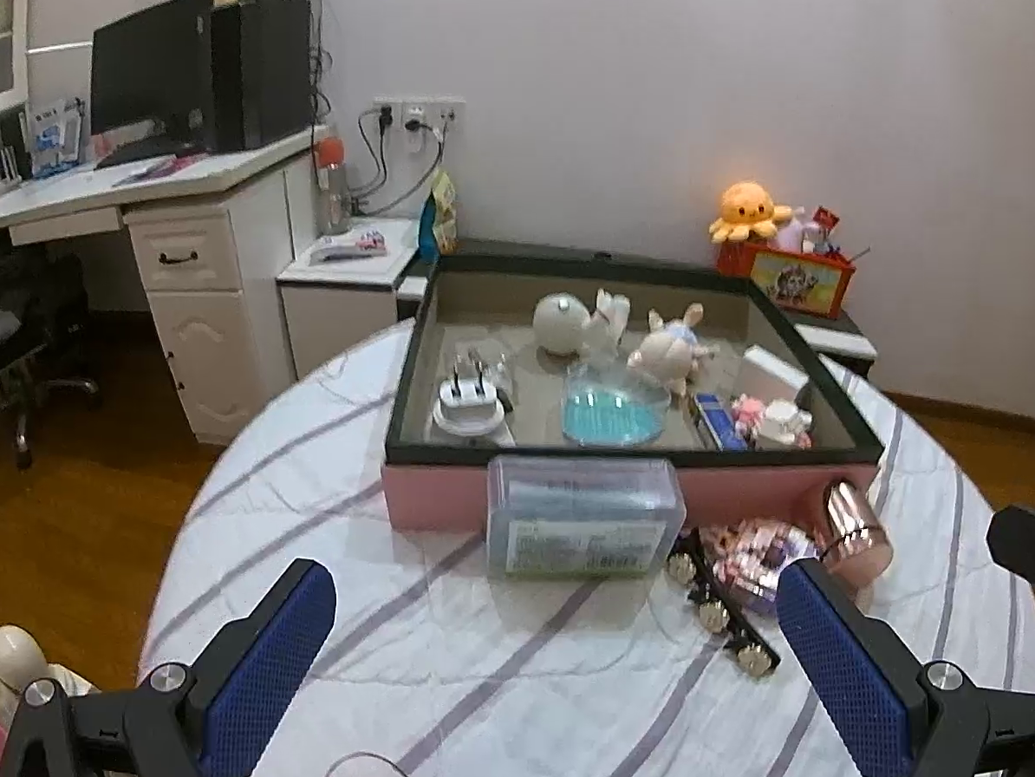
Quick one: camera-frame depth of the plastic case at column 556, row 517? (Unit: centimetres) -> 22.5 cm
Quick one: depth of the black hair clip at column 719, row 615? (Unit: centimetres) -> 23.5 cm
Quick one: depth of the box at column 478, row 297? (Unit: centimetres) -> 43.8 cm
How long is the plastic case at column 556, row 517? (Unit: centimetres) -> 8.7 cm
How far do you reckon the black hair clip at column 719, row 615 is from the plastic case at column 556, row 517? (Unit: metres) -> 0.096 m
